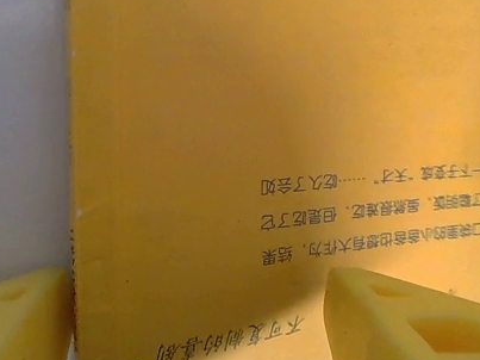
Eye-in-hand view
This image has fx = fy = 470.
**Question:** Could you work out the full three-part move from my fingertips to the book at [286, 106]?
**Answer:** Right: 1.8 centimetres; up: 3.2 centimetres; forward: 1.9 centimetres

